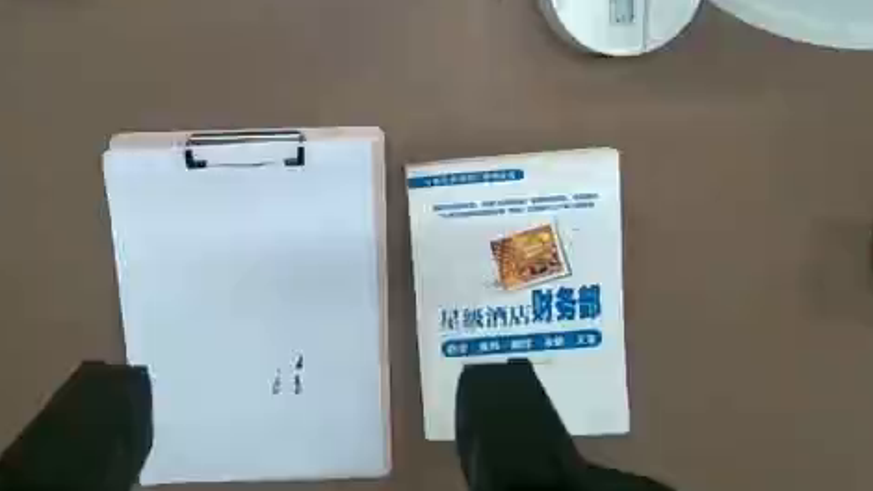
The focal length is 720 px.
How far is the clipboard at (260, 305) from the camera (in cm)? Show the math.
Physical size ≈ 22.1 cm
Edge pixels: (121, 309), (385, 302)
Size in the image = √((385 − 121)² + (309 − 302)²) = 264 px
Distance = focal length × physical size ÷ size in the image = 720 × 22.1 ÷ 264 = 60.3 cm
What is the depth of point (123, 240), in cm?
59.0
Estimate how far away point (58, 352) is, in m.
0.613
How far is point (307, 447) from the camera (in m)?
0.624
